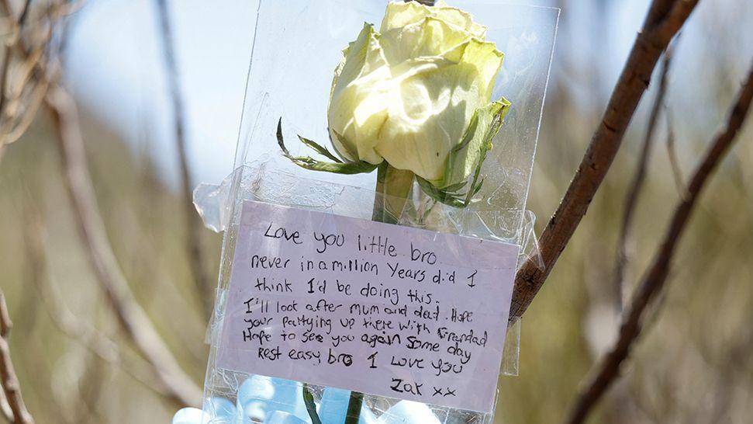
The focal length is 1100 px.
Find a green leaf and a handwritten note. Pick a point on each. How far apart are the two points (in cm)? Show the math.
Green leaf: at (321, 164), depth: about 39.8 cm
Handwritten note: at (367, 306), depth: about 40.4 cm
Offset across the image: about 5.4 cm
Depth offset = 40.4 - 39.8 = 0.6 cm
Distance = sqrt(offset across the image^2 + depth offset^2) = sqrt(5.4^2 + 0.6^2) = 5.4 cm
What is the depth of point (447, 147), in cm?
38.4
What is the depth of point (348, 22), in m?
0.425
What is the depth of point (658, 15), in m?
0.372
